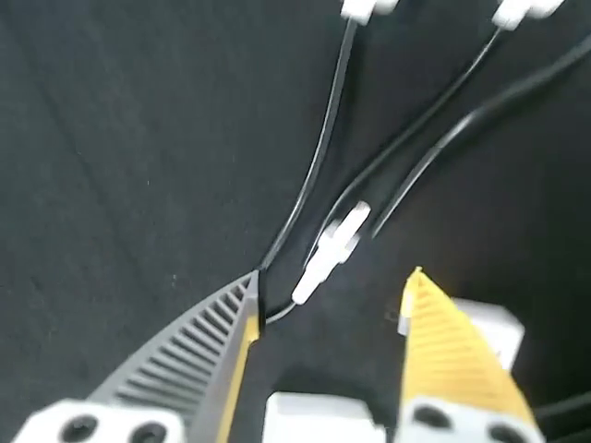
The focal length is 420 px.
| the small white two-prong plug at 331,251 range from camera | 18.3 cm |
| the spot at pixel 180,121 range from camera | 17.6 cm |
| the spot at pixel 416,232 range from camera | 18.0 cm |
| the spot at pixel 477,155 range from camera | 17.1 cm |
